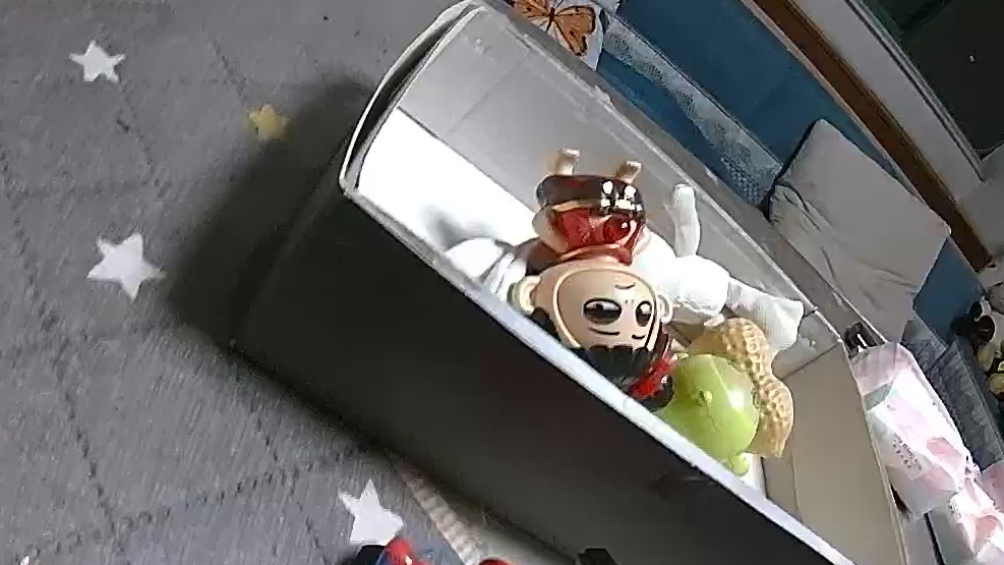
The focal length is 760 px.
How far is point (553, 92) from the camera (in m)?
0.331
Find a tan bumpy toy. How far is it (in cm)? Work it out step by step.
Position in the image: (727, 334)
Edges: (716, 324), (786, 443)
Size in pixels = √((786 − 716)² + (443 − 324)²) = 138 px
True size ≈ 6.8 cm
Distance = focal length × true size ÷ size in pixels = 760 × 6.8 ÷ 138 = 37.4 cm
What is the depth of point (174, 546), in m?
0.174
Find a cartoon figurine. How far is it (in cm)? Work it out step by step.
Position in the image: (716, 403)
Edges: (673, 374), (755, 434)
Size in pixels = √((755 − 673)² + (434 − 374)²) = 102 px
True size ≈ 4.2 cm
Distance = focal length × true size ÷ size in pixels = 760 × 4.2 ÷ 102 = 31.3 cm
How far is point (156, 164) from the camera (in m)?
0.234
